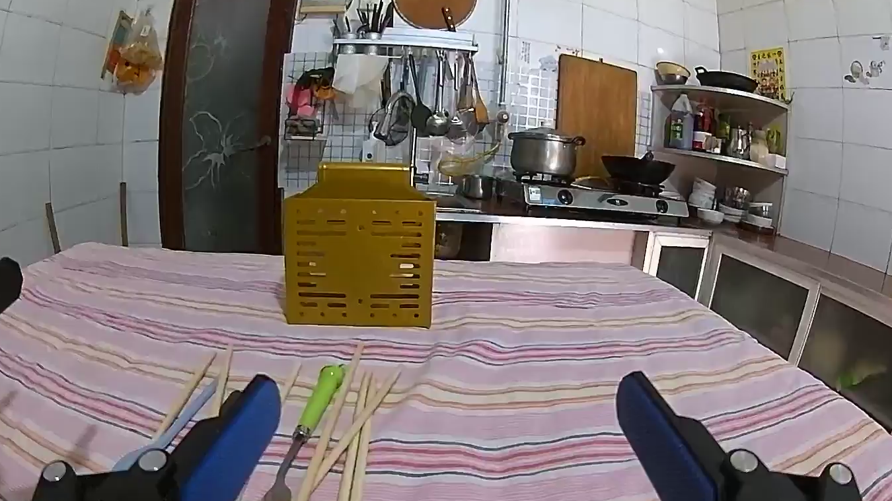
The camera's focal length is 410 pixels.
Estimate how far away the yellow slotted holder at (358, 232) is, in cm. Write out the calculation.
Actual span ~ 15.2 cm
Opposite edges: (284, 242), (434, 246)
Apparent span = sqrt((434 - 284)**2 + (246 - 242)**2) = 150 px
Distance from the camera = focal length * actual span / apparent span = 410 * 15.2 / 150 = 41.5 cm
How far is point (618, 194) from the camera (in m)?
1.37
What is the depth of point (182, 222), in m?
1.65
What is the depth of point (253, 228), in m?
1.71
